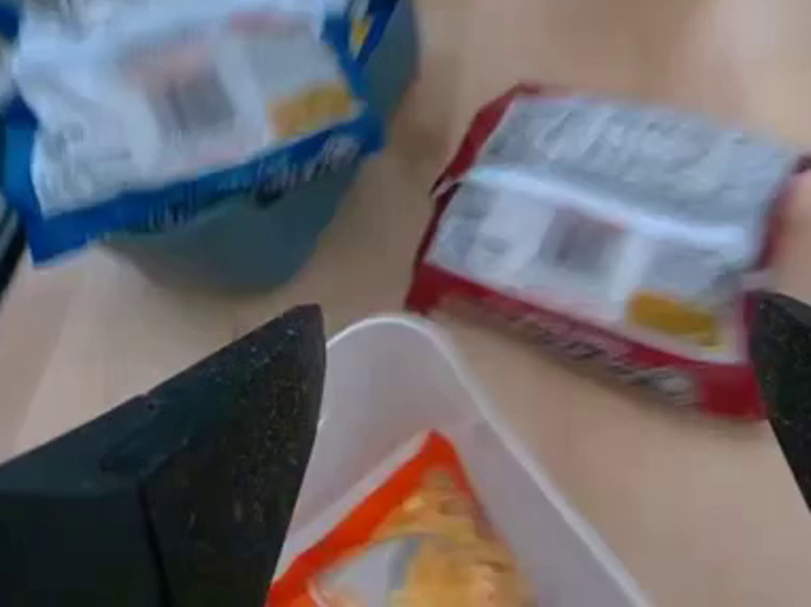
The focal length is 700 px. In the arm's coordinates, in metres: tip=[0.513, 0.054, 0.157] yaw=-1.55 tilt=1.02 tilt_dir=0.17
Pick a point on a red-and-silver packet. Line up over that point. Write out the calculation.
Red-and-silver packet: pixel (601, 235)
Going straight down, the gripper lands at: (609, 555)
Error right in the image ≈ 0.012 m
Error up in the image ≈ 0.100 m
Image right, in the arm's axes = (cos(yaw), sin(yaw)) = (cos(-1.55), sin(-1.55)) = (0.021, -1.000)
Image up, in the arm's axes = (-sin(yaw), cos(yaw)) = (1.000, 0.021)
Move = error right × image right + error up × image up = 0.012 × (0.021, -1.000) + 0.100 × (1.000, 0.021) = (0.100, -0.010) m
New position = tip + move = (0.513, 0.054) + (0.100, -0.010) = (0.613, 0.044) m
Length of the move = √(0.100² + (-0.010)²) = 0.100 m
Lined up already (within 0.02 m)? 0.100 ≥ 0.02, so no
